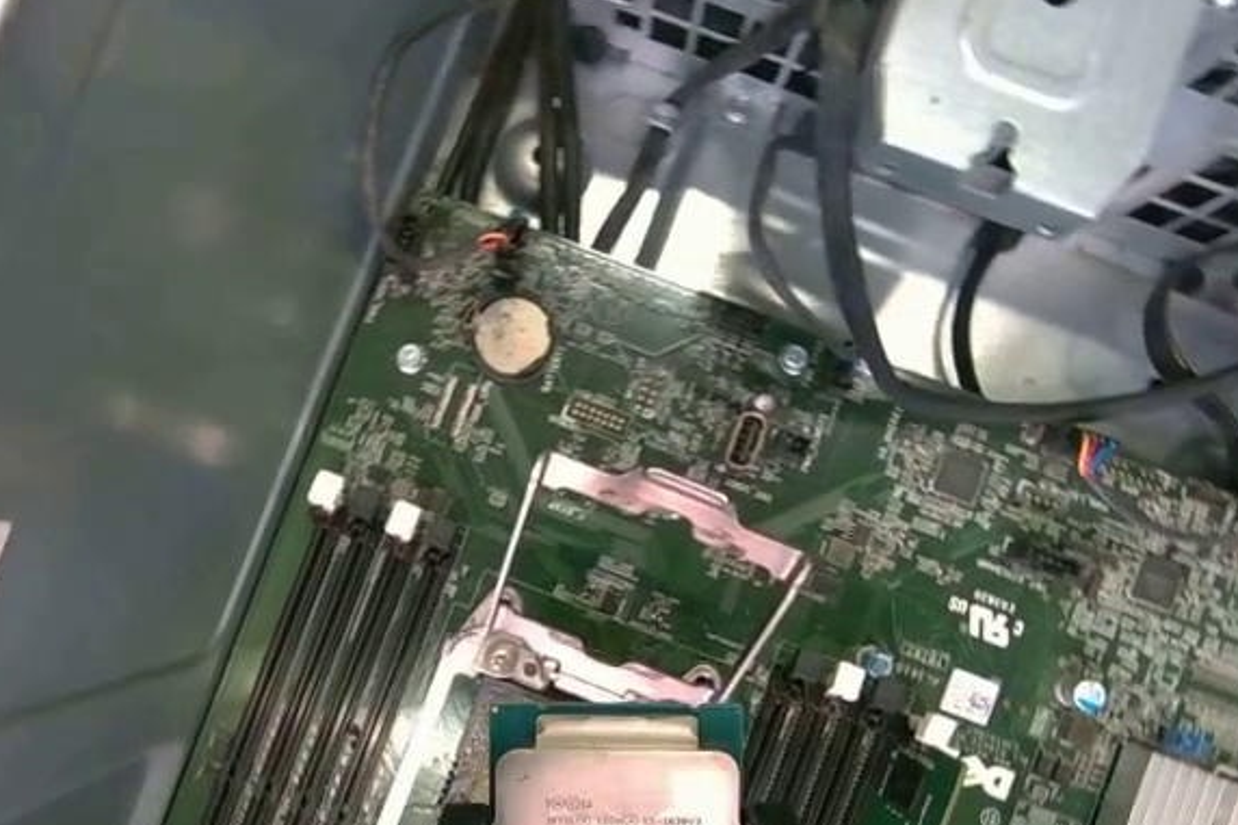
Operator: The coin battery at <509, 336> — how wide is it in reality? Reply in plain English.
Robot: The width across the coin battery at <509, 336> works out to 0.8 inches.
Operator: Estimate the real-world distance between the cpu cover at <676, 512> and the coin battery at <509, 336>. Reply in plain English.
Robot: The straight-line distance between the cpu cover at <676, 512> and the coin battery at <509, 336> is 2.5 inches.
